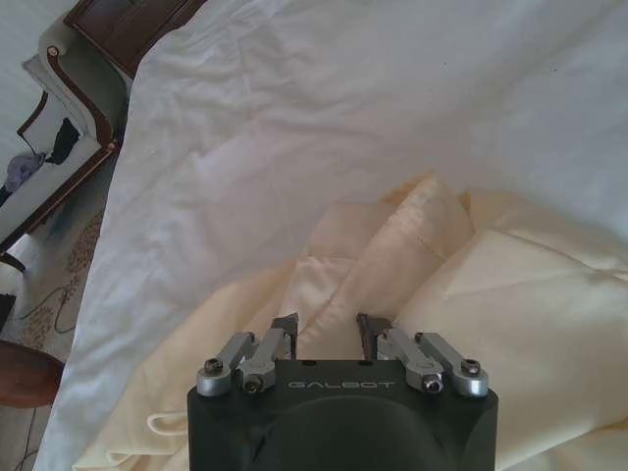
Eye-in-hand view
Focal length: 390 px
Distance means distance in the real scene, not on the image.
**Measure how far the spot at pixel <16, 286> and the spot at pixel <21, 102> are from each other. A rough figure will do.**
about 1.5 meters

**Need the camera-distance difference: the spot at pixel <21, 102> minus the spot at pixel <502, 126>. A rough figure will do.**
about 2.8 meters

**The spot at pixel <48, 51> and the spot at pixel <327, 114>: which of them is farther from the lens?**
the spot at pixel <48, 51>

